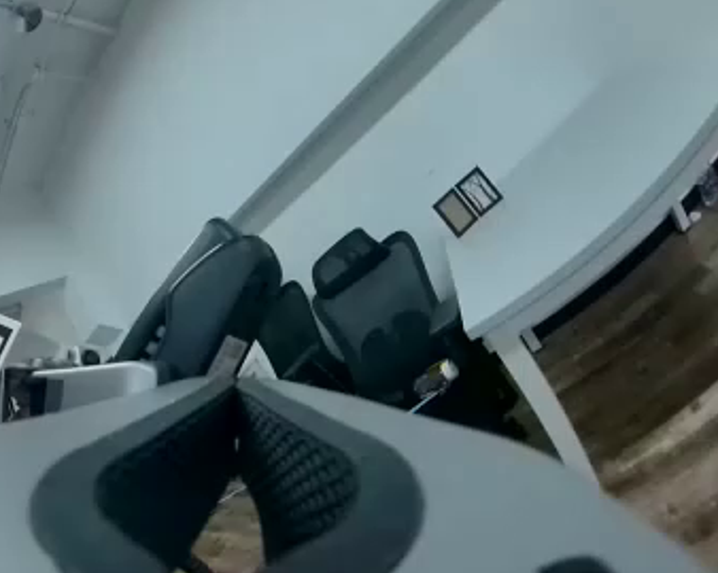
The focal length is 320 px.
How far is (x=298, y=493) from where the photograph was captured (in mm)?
82

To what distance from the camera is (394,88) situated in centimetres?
128.1

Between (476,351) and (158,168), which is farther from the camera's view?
(158,168)

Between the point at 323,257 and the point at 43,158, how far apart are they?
2.395m

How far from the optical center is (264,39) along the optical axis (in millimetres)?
1142

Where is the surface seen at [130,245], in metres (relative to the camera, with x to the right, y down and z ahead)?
(-1.433, -0.224, 1.687)

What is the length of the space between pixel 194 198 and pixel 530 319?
1.550 meters

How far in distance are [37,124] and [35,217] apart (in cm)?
78.9

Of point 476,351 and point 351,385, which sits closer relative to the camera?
point 476,351

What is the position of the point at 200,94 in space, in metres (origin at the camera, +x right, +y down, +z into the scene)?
(-0.746, -0.957, 1.273)

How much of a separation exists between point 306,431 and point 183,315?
0.401 ft

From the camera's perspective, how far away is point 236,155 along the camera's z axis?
4.479 ft

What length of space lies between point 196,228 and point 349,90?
3.452 ft

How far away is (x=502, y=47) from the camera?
1.157 metres

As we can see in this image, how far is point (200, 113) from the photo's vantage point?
1309 mm

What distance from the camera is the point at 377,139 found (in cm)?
137.3

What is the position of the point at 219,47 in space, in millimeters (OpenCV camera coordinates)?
(-608, -1150, 1173)

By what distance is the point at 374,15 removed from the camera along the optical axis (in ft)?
3.477

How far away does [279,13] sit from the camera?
1.089 meters

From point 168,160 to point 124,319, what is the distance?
1.277m

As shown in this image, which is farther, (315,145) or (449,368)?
(315,145)
